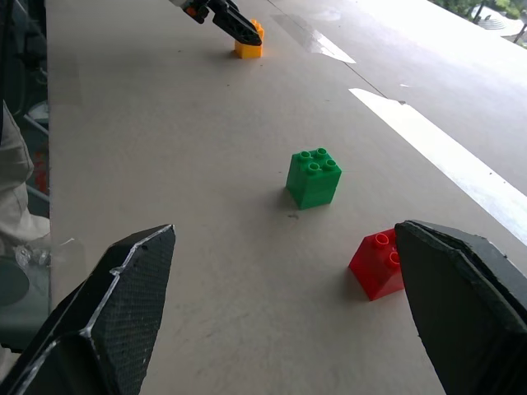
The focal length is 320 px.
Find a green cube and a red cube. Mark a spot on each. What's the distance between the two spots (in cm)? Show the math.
Green cube: at (312, 177), depth ≈ 25.1 cm
Red cube: at (376, 263), depth ≈ 20.7 cm
Offset across the image ≈ 6.8 cm
Depth offset = 25.1 − 20.7 = 4.4 cm
Total distance = √(offset across the image² + depth offset²) = √(6.8² + 4.4²) = 8.1 cm
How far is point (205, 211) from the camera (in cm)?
26.1
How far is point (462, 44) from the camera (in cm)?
56.8
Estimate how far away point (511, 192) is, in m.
0.309
